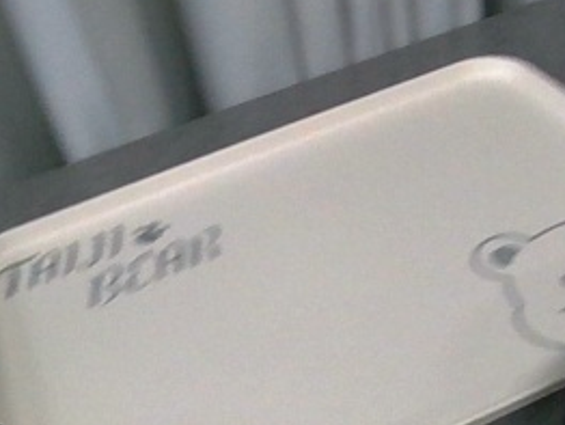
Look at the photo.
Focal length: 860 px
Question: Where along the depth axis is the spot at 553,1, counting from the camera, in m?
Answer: 0.686

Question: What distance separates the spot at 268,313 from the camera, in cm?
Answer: 44.8

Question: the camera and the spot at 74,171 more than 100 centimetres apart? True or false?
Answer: false

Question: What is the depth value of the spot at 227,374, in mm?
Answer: 417

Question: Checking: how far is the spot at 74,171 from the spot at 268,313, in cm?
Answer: 23.1

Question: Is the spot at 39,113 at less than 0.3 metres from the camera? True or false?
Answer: false

